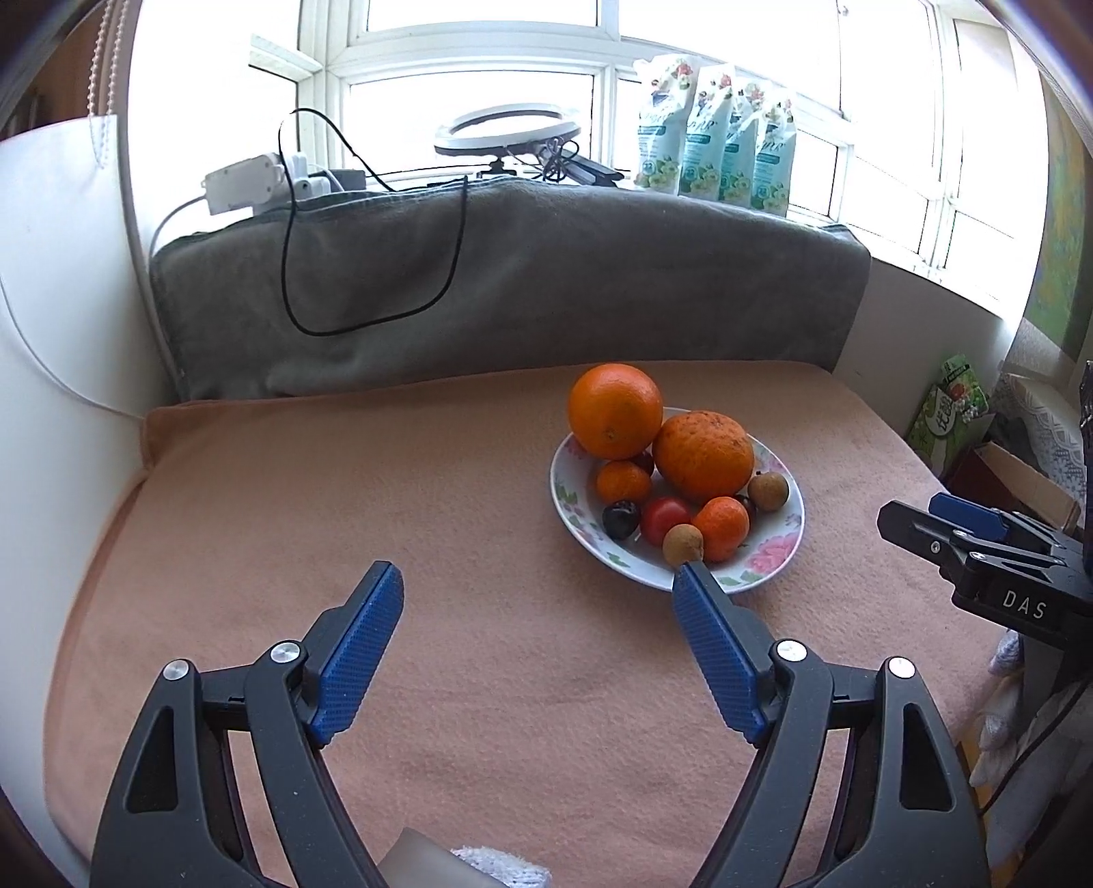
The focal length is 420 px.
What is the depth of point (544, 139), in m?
0.467
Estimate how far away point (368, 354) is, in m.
0.355
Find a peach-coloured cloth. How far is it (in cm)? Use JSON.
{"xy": [540, 713], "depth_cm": 17.8}
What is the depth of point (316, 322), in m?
0.328
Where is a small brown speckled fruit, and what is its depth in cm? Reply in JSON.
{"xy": [684, 537], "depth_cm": 22.4}
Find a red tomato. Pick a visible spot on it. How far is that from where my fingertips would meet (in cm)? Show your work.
Where the fingertips would meet: at (537, 563), depth ≈ 13.1 cm
Red tomato: at (662, 513), depth ≈ 24.7 cm
Forward = object depth - fingertip depth = 24.7 - 13.1 = 11.6 cm
Right of the fingertips ≈ 7.6 cm
Down from the fingertips ≈ 0.1 cm
Straight-line distance = √(forward² + right² + down²) = √(11.6² + 7.6² + 0.1²) = 13.9 cm
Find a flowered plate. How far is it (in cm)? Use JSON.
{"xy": [772, 541], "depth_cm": 23.7}
